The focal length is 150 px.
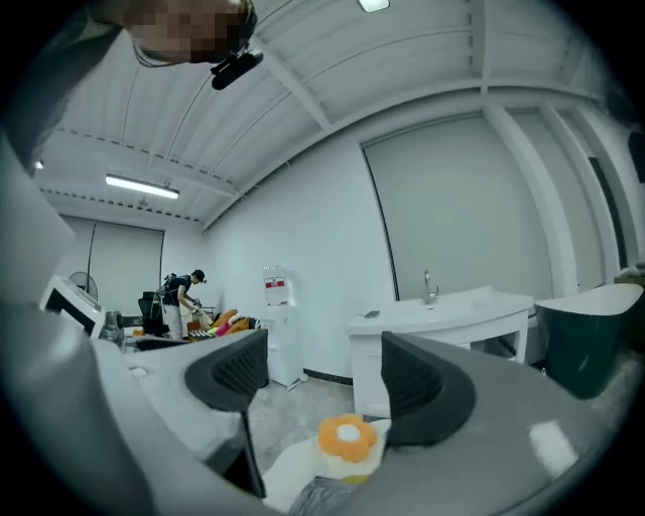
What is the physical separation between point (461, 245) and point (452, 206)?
0.353m

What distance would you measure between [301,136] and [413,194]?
150.0 centimetres

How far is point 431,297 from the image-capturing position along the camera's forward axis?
0.940m

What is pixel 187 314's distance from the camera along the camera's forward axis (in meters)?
2.480

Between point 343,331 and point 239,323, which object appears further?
point 239,323

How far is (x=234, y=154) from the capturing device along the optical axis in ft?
5.510

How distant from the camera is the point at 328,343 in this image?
1404 millimetres

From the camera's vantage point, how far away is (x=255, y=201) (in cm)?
225.8

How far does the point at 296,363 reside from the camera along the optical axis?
1459 millimetres

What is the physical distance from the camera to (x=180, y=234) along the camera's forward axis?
284.1 cm

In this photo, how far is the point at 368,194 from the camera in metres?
1.348

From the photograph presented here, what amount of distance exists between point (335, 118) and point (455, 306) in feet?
6.753

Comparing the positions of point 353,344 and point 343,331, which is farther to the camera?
point 343,331

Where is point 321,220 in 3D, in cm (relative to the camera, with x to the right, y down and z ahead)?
(-0.5, -41.0, 157.1)

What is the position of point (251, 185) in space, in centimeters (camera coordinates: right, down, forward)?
(-113.7, -117.7, 218.2)

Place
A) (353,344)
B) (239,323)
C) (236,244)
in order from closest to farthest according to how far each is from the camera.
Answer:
(353,344), (239,323), (236,244)

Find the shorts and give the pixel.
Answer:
(323, 500)

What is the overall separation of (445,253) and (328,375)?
1618 millimetres
